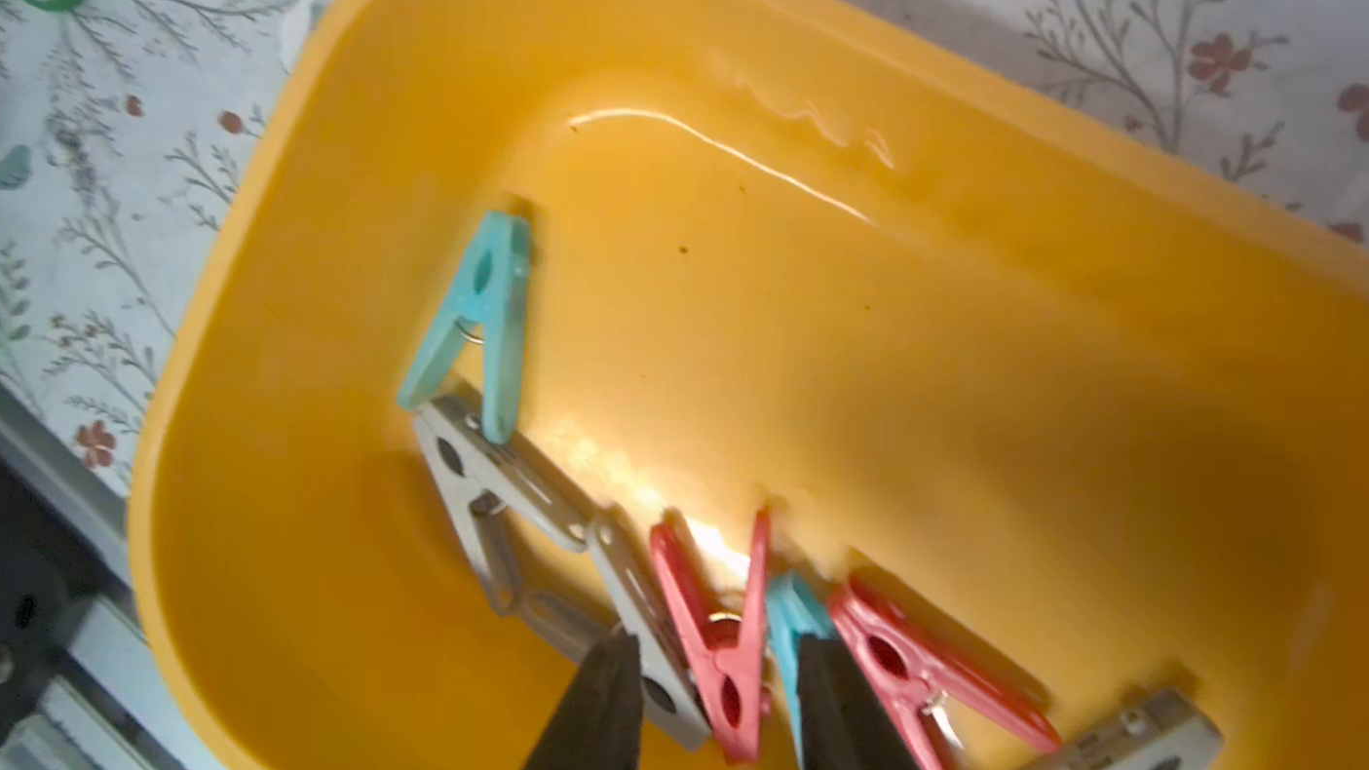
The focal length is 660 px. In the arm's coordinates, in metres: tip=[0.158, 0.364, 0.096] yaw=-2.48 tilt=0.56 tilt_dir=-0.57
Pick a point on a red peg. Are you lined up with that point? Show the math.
Red peg: at (909, 666)
Going straight down, the gripper lands at: (778, 541)
Error right in the image ≈ 0.031 m
Error up in the image ≈ -0.023 m
Image right, in the arm's axes = (cos(yaw), sin(yaw)) = (cos(-2.48), sin(-2.48)) = (-0.789, -0.614)
Image up, in the arm's axes = (-sin(yaw), cos(yaw)) = (0.614, -0.789)
Move = error right * image right + error up * image up = 0.031 * (-0.789, -0.614) + (-0.023) * (0.614, -0.789) = (-0.039, -0.001) m
Goal = tip + move = (0.158, 0.364) + (-0.039, -0.001) = (0.119, 0.363) m
Distance to move = sqrt((-0.039)^2 + (-0.001)^2) = 0.039 m
Lined up (within 0.02 m)? 0.039 >= 0.02, so no
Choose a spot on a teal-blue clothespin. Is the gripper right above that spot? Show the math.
Teal-blue clothespin: at (486, 300)
Going straight down, the gripper lands at: (778, 541)
Error right in the image ≈ -0.073 m
Error up in the image ≈ 0.057 m
Image right, in the arm's axes = (cos(yaw), sin(yaw)) = (cos(-2.48), sin(-2.48)) = (-0.789, -0.614)
Image up, in the arm's axes = (-sin(yaw), cos(yaw)) = (0.614, -0.789)
Move = error right * image right + error up * image up = -0.073 * (-0.789, -0.614) + 0.057 * (0.614, -0.789) = (0.093, 0.000) m
Goal = tip + move = (0.158, 0.364) + (0.093, 0.000) = (0.251, 0.364) m
Distance to move = sqrt(0.093^2 + 0.000^2) = 0.093 m
Lined up (within 0.02 m)? 0.093 >= 0.02, so no
